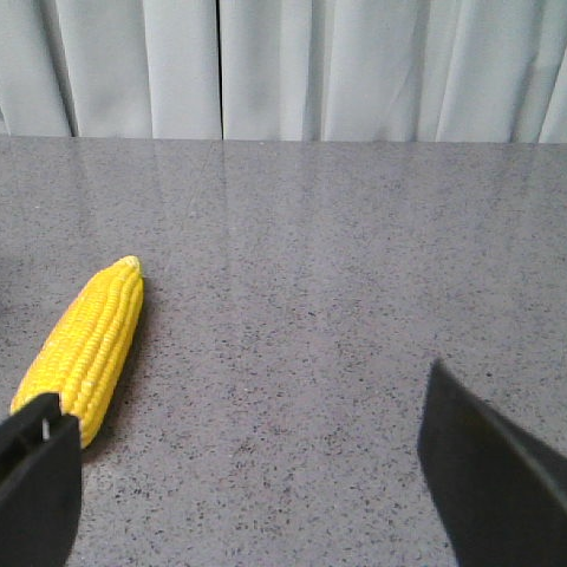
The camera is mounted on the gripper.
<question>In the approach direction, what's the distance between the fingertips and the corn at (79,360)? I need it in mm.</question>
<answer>About 197 millimeters along the axis.</answer>
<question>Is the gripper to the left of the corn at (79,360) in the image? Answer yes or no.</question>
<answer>no</answer>
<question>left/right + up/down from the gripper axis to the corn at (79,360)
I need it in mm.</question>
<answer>Shift 94 millimeters left and 95 millimeters down.</answer>
